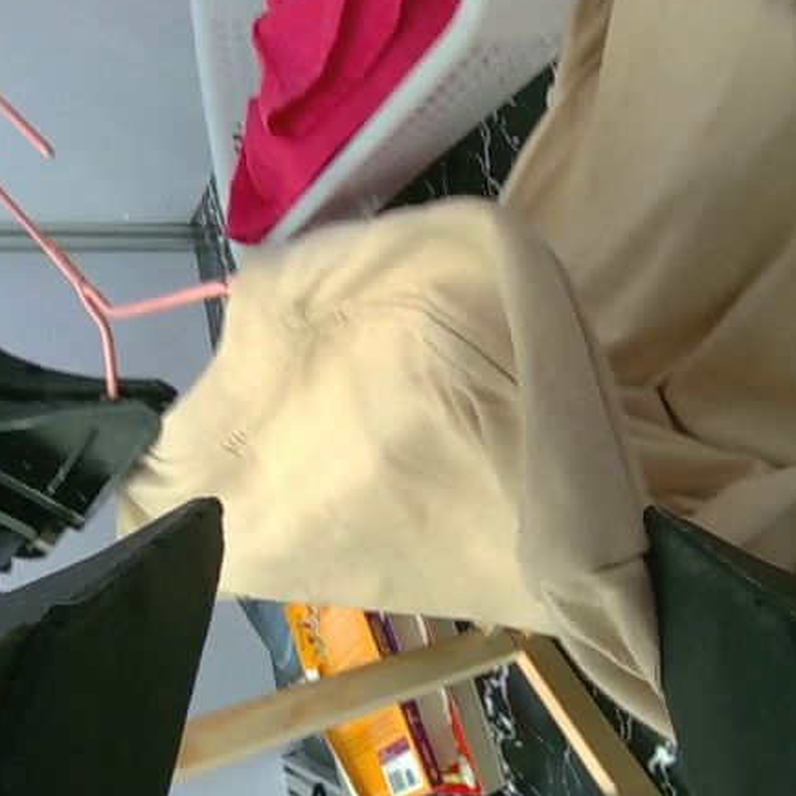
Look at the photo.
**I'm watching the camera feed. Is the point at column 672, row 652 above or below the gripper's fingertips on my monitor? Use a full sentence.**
In the image, the point at column 672, row 652 is below the gripper's fingertips.

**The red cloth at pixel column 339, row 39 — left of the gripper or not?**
Yes.

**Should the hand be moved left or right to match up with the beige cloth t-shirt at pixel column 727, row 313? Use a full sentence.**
To grasp the beige cloth t-shirt at pixel column 727, row 313, the jaws have to slide right.

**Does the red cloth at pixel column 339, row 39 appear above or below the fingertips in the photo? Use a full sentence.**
In the photo, the red cloth at pixel column 339, row 39 is above the fingertips.

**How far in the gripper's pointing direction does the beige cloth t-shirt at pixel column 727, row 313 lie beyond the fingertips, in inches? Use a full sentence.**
Along the tool axis, the beige cloth t-shirt at pixel column 727, row 313 sits beyond the tool tip by 5.2 inches.

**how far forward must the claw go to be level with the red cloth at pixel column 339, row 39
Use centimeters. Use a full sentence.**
The forward offset of the red cloth at pixel column 339, row 39 from the gripper's fingertips along the gripper's axis is 36.4 centimeters.

